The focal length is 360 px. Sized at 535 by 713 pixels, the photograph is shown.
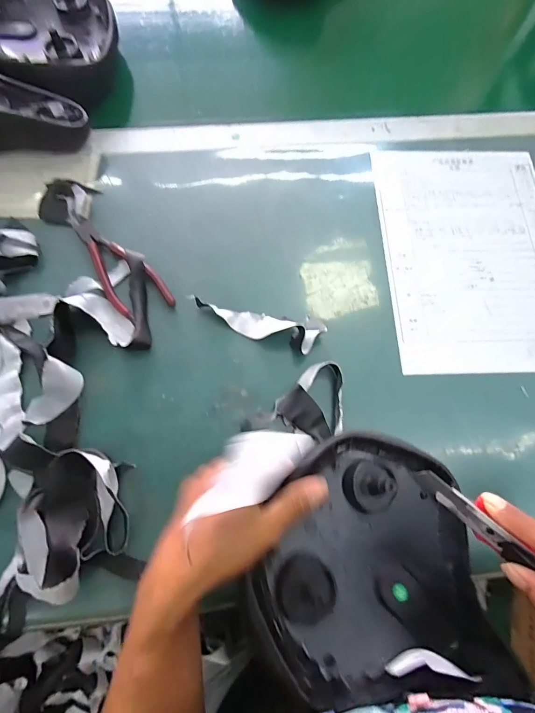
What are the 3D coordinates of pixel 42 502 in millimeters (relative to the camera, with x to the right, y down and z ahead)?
(-194, 126, 312)

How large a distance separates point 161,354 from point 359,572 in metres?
0.260

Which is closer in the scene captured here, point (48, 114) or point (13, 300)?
point (13, 300)

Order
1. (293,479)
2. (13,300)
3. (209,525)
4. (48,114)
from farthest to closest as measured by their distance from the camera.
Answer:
(48,114), (13,300), (293,479), (209,525)

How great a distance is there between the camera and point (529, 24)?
884 millimetres

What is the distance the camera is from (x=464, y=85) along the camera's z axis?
1.068 m

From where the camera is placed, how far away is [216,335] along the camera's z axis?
1.230 ft

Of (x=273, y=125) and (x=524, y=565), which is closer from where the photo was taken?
(x=524, y=565)

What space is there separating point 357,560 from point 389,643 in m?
0.055

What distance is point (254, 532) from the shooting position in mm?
244

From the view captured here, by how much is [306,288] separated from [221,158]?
20.8 cm

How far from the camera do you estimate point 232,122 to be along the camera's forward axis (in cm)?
47.8

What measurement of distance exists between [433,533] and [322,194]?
37.6 centimetres

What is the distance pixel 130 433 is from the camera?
1.124ft

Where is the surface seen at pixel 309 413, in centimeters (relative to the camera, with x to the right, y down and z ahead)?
(4.1, 5.5, 34.9)

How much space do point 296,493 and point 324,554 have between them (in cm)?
5.5

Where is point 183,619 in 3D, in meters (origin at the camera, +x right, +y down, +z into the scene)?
(-0.051, 0.160, 0.219)

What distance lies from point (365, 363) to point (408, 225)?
176 mm

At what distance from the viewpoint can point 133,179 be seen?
0.441 meters

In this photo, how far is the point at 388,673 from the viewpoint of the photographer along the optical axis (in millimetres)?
236

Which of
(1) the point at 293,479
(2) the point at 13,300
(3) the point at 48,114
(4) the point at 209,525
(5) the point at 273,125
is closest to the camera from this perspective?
(4) the point at 209,525

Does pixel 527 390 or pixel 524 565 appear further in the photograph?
pixel 527 390

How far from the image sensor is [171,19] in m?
0.548
